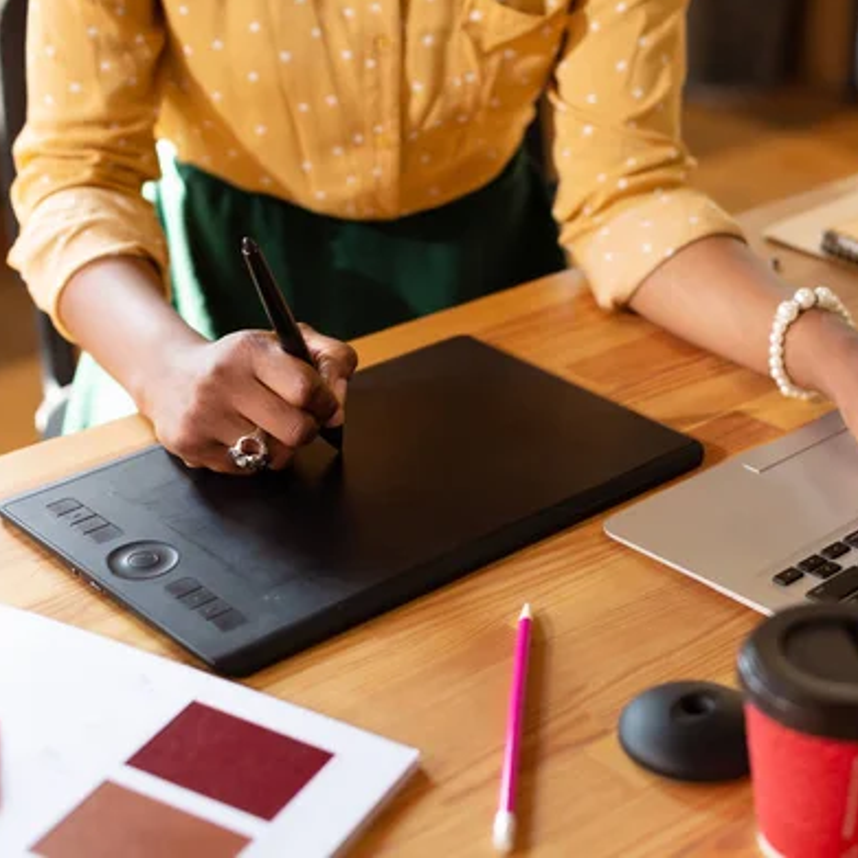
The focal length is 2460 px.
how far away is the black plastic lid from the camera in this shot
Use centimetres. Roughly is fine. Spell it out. one hundred three centimetres
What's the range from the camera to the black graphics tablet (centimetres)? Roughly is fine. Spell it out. one hundred thirty-five centimetres
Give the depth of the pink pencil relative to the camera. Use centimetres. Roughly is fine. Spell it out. one hundred seventeen centimetres
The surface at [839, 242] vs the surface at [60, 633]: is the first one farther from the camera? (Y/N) Y
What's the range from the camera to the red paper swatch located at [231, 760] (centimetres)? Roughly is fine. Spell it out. one hundred fifteen centimetres
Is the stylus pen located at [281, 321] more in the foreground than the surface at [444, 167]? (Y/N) Y
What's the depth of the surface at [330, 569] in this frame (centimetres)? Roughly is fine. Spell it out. one hundred twenty-nine centimetres
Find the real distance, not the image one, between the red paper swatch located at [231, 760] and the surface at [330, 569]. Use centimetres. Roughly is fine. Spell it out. sixteen centimetres
